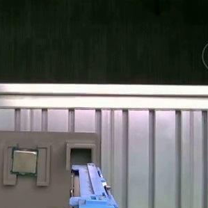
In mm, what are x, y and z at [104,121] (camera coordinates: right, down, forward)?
(0, 26, 408)

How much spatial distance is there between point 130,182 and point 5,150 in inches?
7.38

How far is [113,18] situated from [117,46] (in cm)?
12.8

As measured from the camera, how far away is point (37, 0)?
1219mm

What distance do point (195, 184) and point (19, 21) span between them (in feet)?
3.478

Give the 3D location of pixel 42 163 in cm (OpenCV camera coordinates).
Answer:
(-8.6, 8.3, 37.8)

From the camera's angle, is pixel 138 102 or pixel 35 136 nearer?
pixel 35 136

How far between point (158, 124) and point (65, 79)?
854 millimetres

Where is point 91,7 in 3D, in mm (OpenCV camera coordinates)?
(-58, -433, 1249)

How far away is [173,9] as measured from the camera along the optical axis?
1301mm

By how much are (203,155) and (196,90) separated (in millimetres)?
96

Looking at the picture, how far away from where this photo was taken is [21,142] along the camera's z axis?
38.2 centimetres

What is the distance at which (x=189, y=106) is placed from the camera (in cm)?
42.3

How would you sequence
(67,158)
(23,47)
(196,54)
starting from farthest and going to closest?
(196,54) → (23,47) → (67,158)

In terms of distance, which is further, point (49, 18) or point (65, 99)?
point (49, 18)

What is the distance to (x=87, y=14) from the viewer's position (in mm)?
1245

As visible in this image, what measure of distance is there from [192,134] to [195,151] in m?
0.027

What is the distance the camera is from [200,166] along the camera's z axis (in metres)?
0.420

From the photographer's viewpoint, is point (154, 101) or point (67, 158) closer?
point (67, 158)

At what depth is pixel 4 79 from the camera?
118.7cm

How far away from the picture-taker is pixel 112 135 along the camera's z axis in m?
0.408

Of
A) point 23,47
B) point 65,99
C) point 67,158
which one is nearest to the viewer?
point 67,158

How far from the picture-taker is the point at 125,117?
414 millimetres
